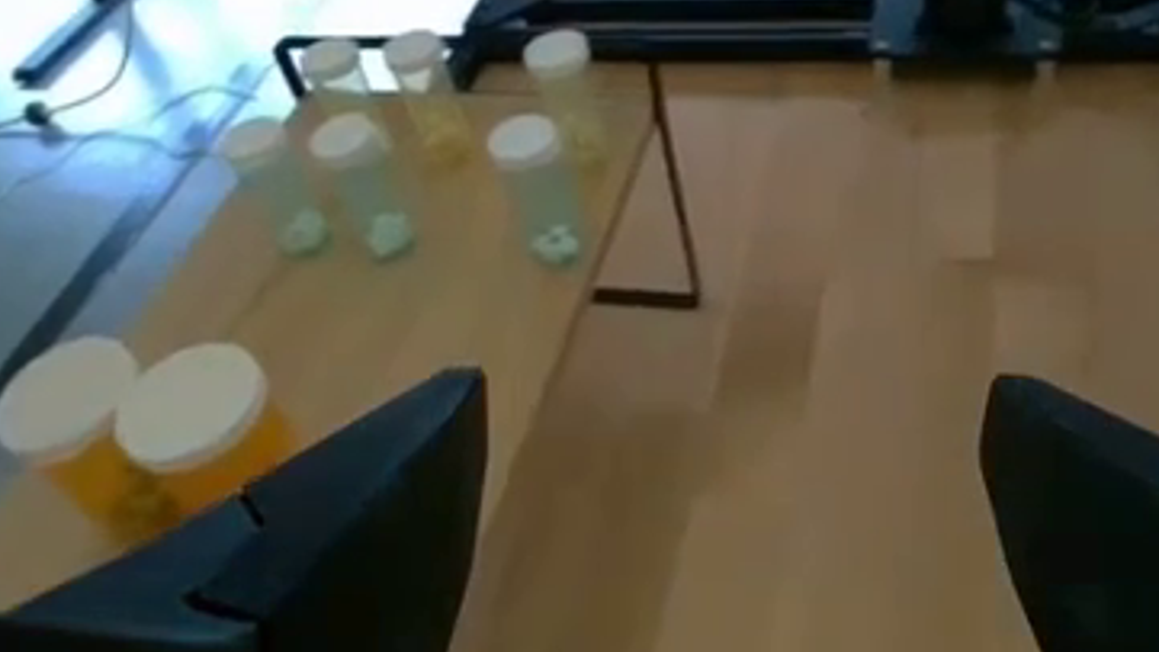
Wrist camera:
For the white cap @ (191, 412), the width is 4.5 centimetres.
